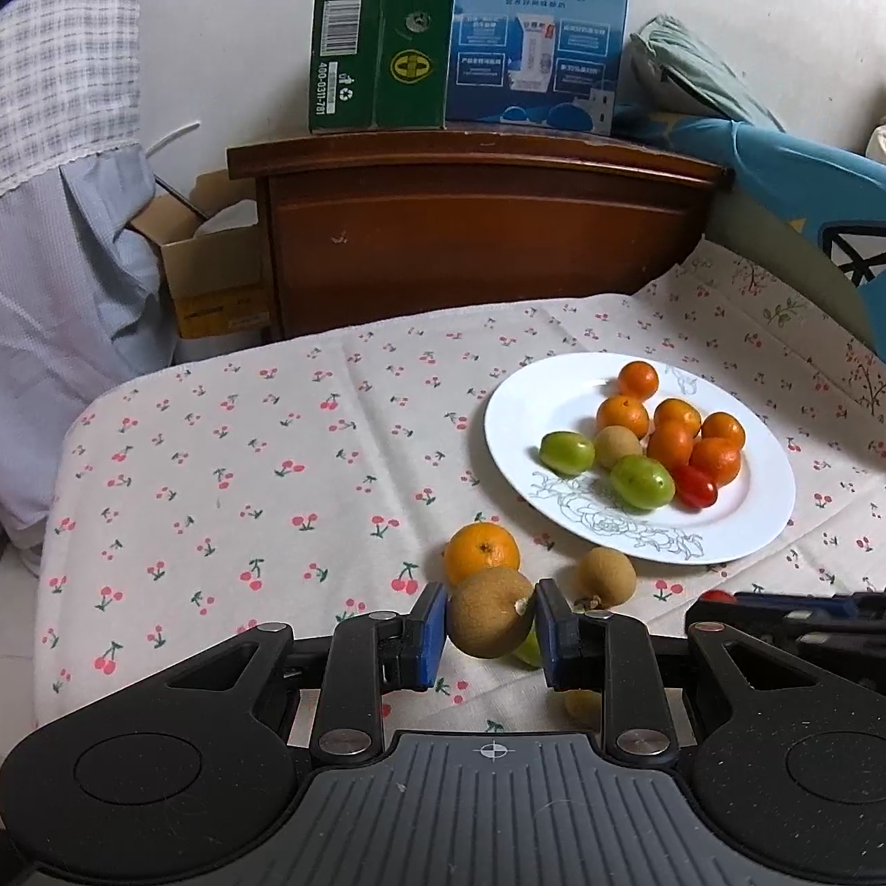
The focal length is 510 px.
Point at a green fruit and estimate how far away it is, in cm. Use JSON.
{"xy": [643, 484], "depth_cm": 26.4}
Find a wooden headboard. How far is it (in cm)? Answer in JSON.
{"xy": [378, 225], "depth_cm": 40.8}
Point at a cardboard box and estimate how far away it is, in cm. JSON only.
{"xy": [219, 290], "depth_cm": 51.2}
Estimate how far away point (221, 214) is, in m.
0.598
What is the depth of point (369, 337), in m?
0.396
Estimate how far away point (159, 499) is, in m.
0.252
